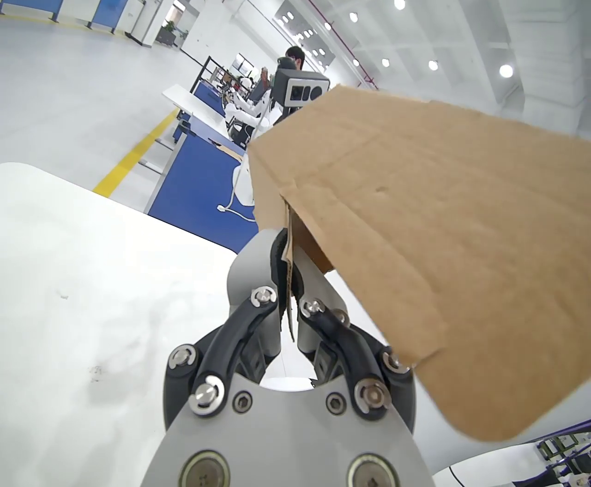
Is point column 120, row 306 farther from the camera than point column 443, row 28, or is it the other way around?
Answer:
point column 443, row 28
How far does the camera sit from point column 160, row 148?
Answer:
2.33 m
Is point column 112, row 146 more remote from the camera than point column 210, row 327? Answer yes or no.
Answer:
yes
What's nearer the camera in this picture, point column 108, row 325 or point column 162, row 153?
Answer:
point column 108, row 325
